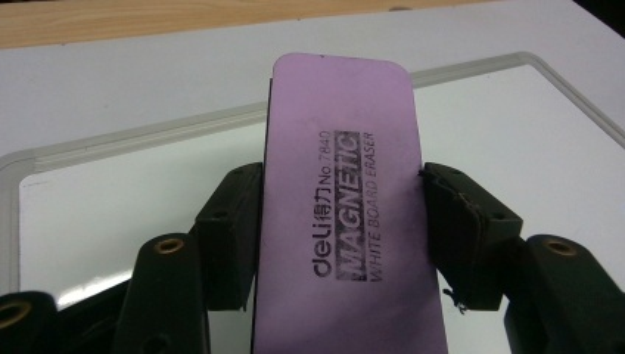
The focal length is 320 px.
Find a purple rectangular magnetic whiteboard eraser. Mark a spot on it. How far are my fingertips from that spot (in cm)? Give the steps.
Where the fingertips would meet: pixel (339, 198), depth ~ 11.4 cm
Purple rectangular magnetic whiteboard eraser: pixel (348, 300), depth ~ 7.6 cm
Forward = object depth - fingertip depth = 7.6 - 11.4 = -3.8 cm
Right of the fingertips ~ -0.1 cm
Down from the fingertips ~ 2.2 cm
Distance = sqrt(forward**2 + right**2 + down**2) = sqrt((-3.8)**2 + (-0.1)**2 + 2.2**2) = 4.4 cm
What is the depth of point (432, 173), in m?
0.089
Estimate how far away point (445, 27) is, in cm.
35.0
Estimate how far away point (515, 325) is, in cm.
6.4
